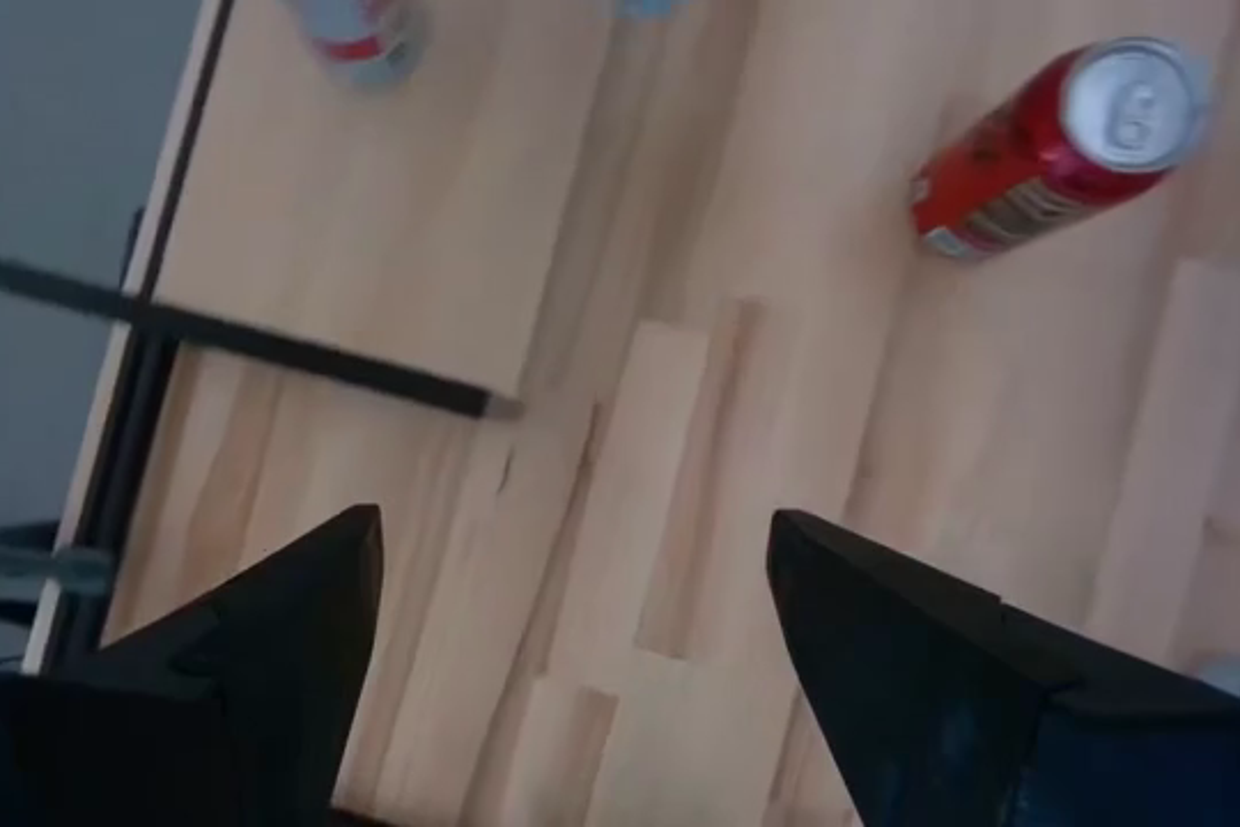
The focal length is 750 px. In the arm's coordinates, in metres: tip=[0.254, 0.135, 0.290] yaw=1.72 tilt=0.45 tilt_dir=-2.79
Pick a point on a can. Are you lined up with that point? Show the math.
Can: at (1098, 127)
Where the gripper would land: (604, 508)
Error right in the picture ≈ 0.193 m
Error up in the picture ≈ 0.147 m
Picture right, in the arm's axes = (cos(yaw), sin(yaw)) = (cos(1.72), sin(1.72)) = (-0.149, 0.989)
Picture up, in the arm's axes = (-sin(yaw), cos(yaw)) = (-0.989, -0.149)
Move = error right × picture right + error up × picture up = 0.193 × (-0.149, 0.989) + 0.147 × (-0.989, -0.149) = (-0.174, 0.169) m
New position = tip + move = (0.254, 0.135) + (-0.174, 0.169) = (0.080, 0.304) m
Distance to move = √((-0.174)² + 0.169²) = 0.243 m
Lined up (within 0.02 m)? 0.243 ≥ 0.02, so no
